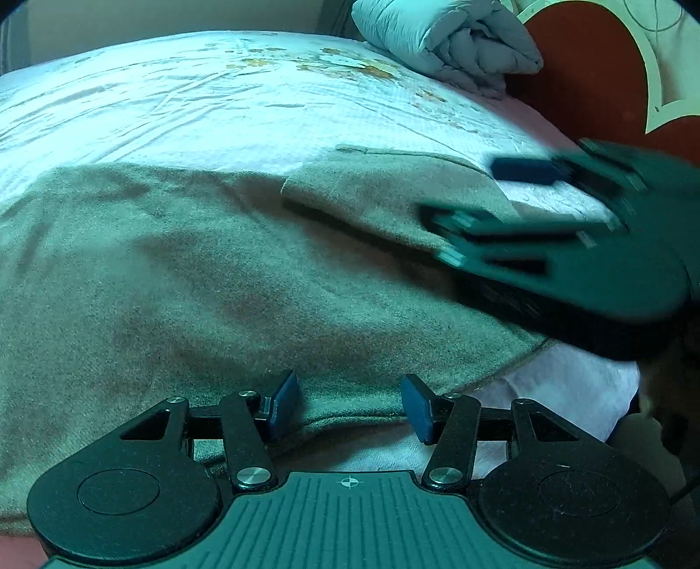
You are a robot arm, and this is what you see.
what depth is the spot at pixel (372,223) at

About 20.8 centimetres

8 centimetres — is the pants @ (218,280) closer than that to the camera? Write 1 for yes and 0 for no.

0

Find the real distance, not the image one, between the bed @ (197,101) and the pants @ (218,280).

About 30.8 centimetres

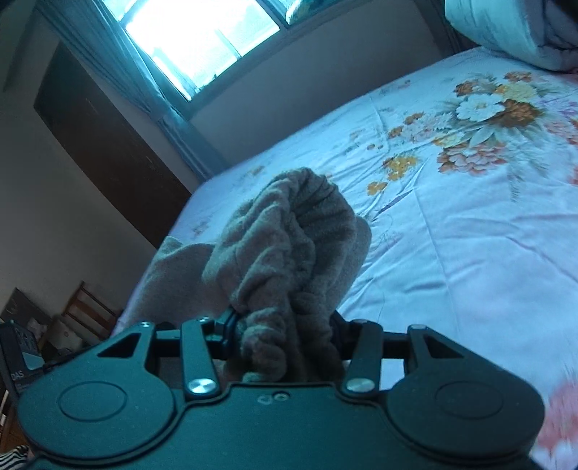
what depth is the spot at pixel (409,279) at

About 26.1 centimetres

200 centimetres — is the spot at pixel (173,29) closer than that to the camera? Write 1 for yes and 0 for no.

1

Find the real distance, not the image one, between the spot at pixel (331,36) and the spot at pixel (457,222).

About 127.0 centimetres

